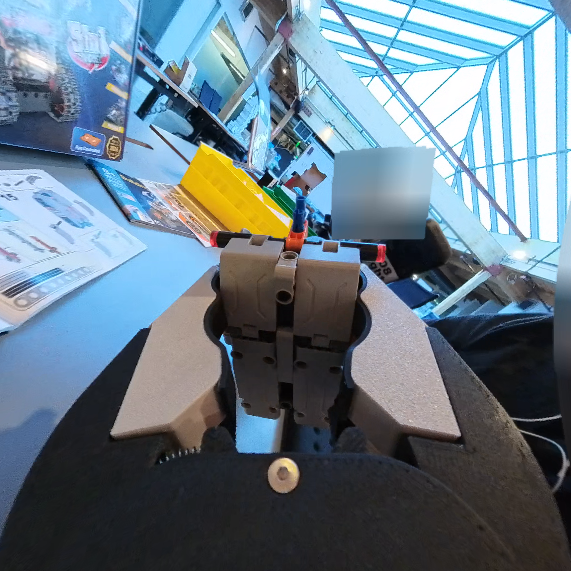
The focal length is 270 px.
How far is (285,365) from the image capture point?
0.428 ft

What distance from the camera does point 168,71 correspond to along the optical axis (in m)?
2.612

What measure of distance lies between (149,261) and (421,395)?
322 millimetres

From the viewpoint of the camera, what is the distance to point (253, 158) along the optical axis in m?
1.363

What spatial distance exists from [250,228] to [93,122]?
13.03 inches

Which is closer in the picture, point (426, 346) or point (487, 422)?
point (487, 422)

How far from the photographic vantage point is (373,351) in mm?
80

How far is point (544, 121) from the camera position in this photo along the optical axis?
4753mm

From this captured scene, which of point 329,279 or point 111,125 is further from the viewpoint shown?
point 111,125

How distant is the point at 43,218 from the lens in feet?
0.810

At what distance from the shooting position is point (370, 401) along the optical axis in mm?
66

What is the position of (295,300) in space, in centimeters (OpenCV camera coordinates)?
(0.4, 0.6, 10.8)

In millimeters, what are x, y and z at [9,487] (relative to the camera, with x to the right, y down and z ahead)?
(-122, 90, 120)

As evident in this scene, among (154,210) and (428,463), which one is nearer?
(428,463)

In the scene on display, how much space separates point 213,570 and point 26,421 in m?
0.161

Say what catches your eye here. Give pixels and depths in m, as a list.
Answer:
- table (76,367): 0.176 m
- grey brick model (289,301): 0.105 m
- yellow bin (228,191): 0.601 m
- open instruction booklet (38,226): 0.235 m

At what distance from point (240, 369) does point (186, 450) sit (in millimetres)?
71

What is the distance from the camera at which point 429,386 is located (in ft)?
0.227
